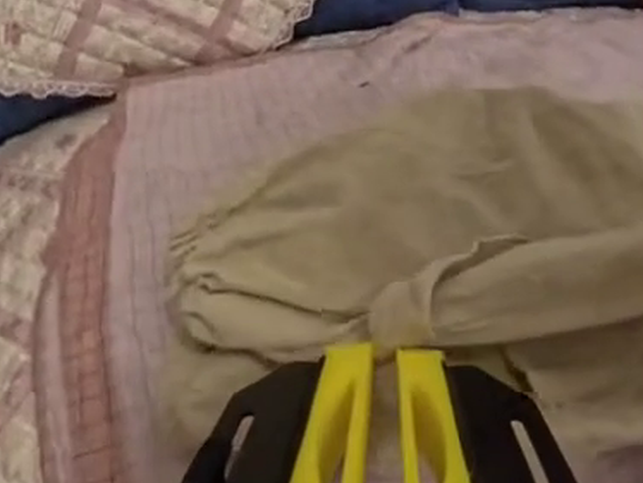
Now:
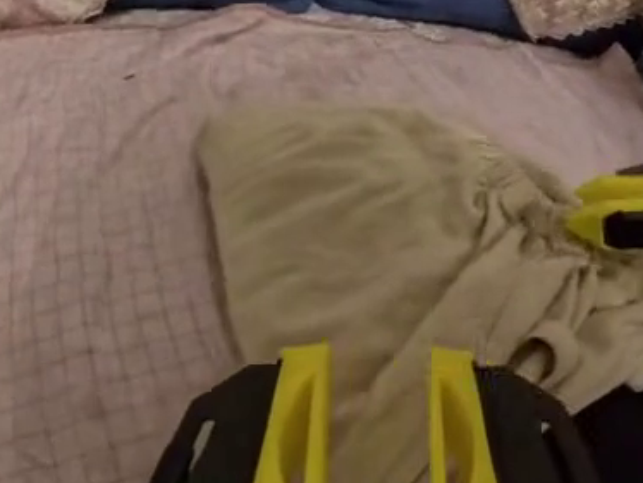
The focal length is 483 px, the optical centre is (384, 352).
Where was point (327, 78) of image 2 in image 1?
[522, 66]
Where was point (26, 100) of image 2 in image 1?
[267, 117]
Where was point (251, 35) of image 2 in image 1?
[437, 39]
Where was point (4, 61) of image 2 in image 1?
[217, 91]
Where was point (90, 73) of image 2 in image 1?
[315, 89]
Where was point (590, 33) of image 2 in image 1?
out of view
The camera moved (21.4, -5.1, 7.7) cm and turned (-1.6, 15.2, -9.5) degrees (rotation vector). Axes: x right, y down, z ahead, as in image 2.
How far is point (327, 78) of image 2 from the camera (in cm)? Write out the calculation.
In image 1: (522, 66)
Lens distortion: too large to triangulate
Estimated depth ~ 70.7 cm
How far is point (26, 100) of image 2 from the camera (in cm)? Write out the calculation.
In image 1: (267, 117)
Lens distortion: too large to triangulate
Estimated depth ~ 49.3 cm
